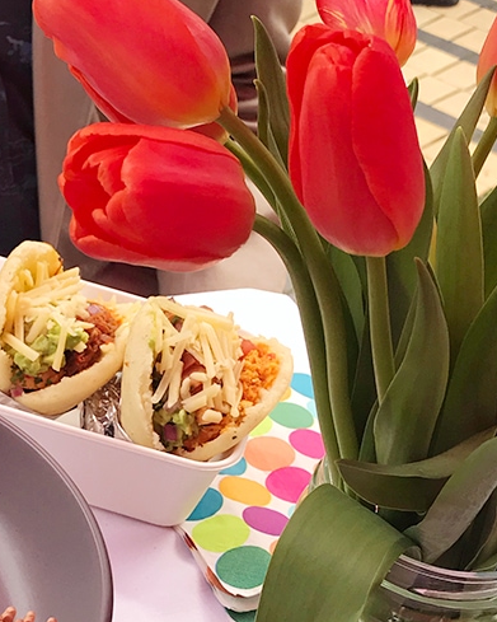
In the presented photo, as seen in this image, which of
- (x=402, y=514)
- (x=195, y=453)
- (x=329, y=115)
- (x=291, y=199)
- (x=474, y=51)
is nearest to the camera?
(x=329, y=115)

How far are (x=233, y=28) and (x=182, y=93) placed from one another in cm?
84

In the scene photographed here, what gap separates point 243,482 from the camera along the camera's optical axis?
2.27ft

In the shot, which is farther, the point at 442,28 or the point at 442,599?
the point at 442,28

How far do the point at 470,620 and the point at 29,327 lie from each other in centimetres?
33

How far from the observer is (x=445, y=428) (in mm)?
397

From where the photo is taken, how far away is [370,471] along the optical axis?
0.38 m

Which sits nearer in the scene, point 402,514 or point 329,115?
point 329,115

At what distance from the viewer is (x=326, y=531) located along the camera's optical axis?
38cm

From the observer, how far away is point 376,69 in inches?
11.0

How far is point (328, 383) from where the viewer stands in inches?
15.9

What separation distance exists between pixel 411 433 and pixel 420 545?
0.17 ft

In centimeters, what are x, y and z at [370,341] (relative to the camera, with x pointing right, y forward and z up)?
(5, 40, -1)

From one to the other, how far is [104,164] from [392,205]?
9 cm

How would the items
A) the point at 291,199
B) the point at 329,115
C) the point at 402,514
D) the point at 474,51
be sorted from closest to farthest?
the point at 329,115 → the point at 291,199 → the point at 402,514 → the point at 474,51

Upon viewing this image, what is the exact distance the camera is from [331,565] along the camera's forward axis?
14.4 inches

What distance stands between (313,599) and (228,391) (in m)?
0.26

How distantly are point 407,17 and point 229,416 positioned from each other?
0.29m

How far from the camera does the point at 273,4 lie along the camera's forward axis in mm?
1136

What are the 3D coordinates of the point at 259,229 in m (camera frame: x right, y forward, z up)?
(0.00, 0.36, 0.03)

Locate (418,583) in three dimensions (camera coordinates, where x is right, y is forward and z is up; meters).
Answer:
(0.07, 0.40, -0.11)

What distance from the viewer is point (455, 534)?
1.29 feet

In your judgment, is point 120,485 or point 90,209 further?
point 120,485
